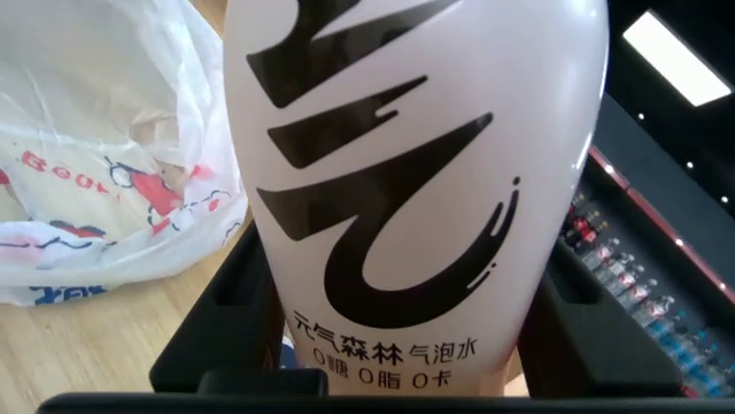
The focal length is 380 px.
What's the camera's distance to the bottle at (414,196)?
About 59 mm

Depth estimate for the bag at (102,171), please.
About 292 mm

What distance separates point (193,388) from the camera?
About 63 mm

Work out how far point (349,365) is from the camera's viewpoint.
About 81 mm

